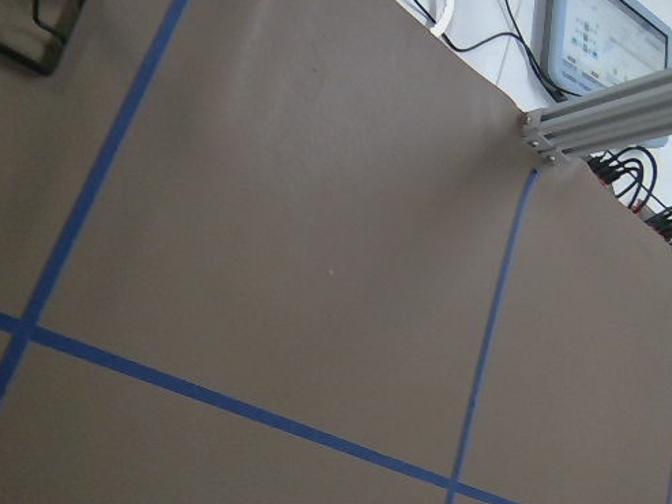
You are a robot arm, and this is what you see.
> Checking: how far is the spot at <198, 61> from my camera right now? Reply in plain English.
It's 0.521 meters away.
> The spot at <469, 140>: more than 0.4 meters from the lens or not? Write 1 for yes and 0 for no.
1
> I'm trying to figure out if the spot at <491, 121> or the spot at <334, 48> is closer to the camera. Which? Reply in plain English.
The spot at <334, 48> is closer.
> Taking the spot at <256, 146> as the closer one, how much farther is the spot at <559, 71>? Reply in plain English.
Around 0.343 meters deeper.
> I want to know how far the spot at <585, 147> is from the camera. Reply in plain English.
Roughly 0.636 meters from the viewpoint.
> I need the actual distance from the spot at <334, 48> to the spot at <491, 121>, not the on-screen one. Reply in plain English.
They're about 0.187 meters apart.
